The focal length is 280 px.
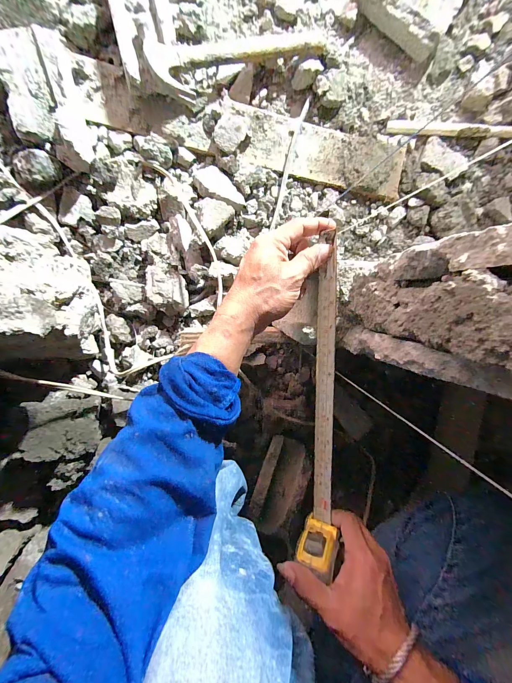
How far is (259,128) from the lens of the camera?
1.768ft

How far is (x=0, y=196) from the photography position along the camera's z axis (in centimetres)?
45.5

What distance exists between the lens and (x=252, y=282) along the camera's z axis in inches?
9.94

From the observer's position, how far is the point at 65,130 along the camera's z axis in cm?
43.9

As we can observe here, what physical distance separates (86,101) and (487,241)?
0.653m

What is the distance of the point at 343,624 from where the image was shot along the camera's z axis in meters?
0.255

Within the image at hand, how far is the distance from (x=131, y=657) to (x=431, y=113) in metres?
0.898

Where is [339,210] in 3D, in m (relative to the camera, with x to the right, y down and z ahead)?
(0.168, -0.265, 0.572)

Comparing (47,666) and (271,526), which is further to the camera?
(271,526)

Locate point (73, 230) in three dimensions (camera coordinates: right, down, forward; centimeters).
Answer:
(-33.6, -20.4, 52.1)

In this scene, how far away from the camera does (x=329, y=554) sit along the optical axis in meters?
0.293

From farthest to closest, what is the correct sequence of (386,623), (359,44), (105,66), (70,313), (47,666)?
(359,44) → (105,66) → (70,313) → (386,623) → (47,666)

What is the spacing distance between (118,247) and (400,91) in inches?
25.54

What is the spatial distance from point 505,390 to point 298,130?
0.588m

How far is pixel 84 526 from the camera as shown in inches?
7.50

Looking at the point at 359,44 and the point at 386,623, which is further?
the point at 359,44

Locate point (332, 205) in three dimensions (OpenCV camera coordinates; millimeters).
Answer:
(157, -278, 579)

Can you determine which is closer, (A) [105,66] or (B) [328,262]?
(B) [328,262]

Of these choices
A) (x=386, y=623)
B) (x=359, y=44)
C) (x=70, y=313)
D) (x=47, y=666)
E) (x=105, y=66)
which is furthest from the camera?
(x=359, y=44)

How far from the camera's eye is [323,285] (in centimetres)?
29.6

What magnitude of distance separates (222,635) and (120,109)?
720mm

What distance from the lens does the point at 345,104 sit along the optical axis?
56.6 centimetres

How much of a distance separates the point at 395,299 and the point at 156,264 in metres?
0.425
